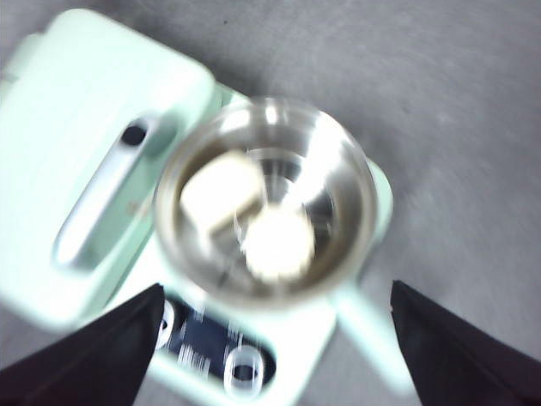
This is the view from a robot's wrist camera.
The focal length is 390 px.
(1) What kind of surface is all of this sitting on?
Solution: A plain dark grey surface
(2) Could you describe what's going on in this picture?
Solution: A pale mint-green appliance with a silver handle and a dark control panel with two knobs sits on a grey surface. Its shiny round pot holds two pale, bun-like items, and a pale green handle sticks out toward the bottom right. Two dark gripper fingers reach in from the lower corners, and the view is bright and a little blurry.
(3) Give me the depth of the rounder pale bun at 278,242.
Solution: 28.6 centimeters
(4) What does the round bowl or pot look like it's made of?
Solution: It looks like shiny, polished metal, perhaps stainless steel.
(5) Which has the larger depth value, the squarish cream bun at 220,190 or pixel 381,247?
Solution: pixel 381,247
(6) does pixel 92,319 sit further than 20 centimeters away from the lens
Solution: yes
